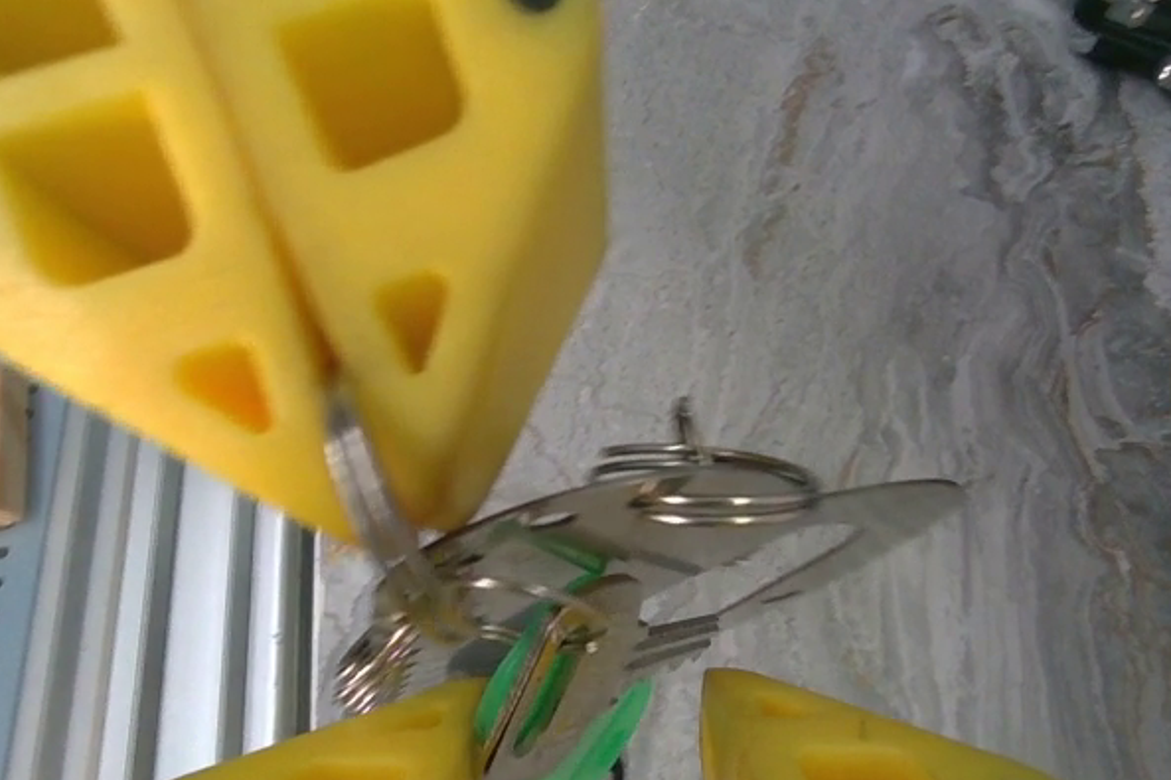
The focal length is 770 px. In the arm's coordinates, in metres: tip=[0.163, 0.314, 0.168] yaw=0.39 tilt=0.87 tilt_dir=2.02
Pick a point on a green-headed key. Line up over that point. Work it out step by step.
Green-headed key: pixel (577, 745)
Going straight down, the gripper lands at: (603, 711)
Offset right in the picture ≈ -0.005 m
Offset up in the picture ≈ -0.003 m
Picture right, in the arm's axes = (cos(yaw), sin(yaw)) = (cos(0.39), sin(0.39)) = (0.925, 0.380)
Picture up, in the arm's axes = (-sin(yaw), cos(yaw)) = (-0.380, 0.925)
Move = offset right × picture right + offset up × picture up = -0.005 × (0.925, 0.380) + (-0.003) × (-0.380, 0.925) = (-0.003, -0.005) m
Goal = tip + move = (0.163, 0.314) + (-0.003, -0.005) = (0.160, 0.309) m
Length of the move = √((-0.003)² + (-0.005)²) = 0.006 m
Already lined up (within 0.02 m)? 0.006 < 0.02, so yes
